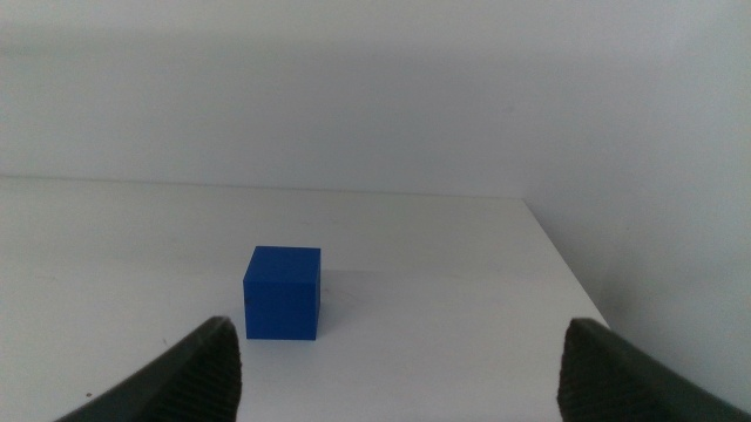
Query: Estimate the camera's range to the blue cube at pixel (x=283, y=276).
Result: 37.7 cm.
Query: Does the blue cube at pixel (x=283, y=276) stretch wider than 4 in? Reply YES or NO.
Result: NO.
